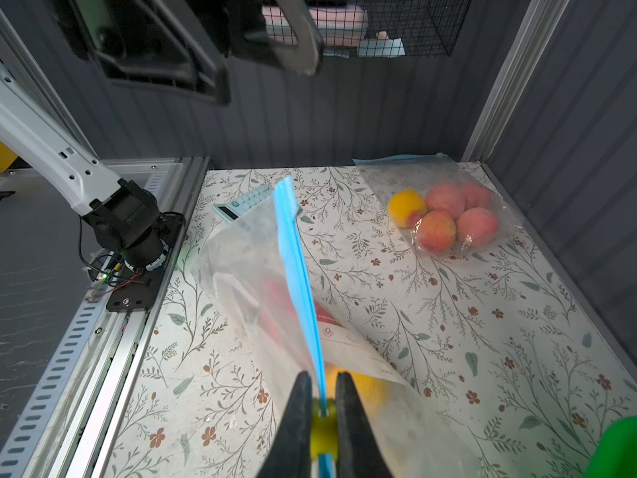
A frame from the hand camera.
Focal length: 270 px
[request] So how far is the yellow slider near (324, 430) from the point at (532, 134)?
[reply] The point at (532, 134) lies at a distance from the yellow slider near (324, 430) of about 711 millimetres.
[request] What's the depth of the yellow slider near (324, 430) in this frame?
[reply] The range from the camera to the yellow slider near (324, 430) is 82 millimetres.
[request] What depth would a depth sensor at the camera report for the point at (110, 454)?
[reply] The depth of the point at (110, 454) is 337 millimetres.
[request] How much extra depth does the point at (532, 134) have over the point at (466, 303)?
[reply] Relative to the camera, the point at (532, 134) is deeper than the point at (466, 303) by 110 millimetres.
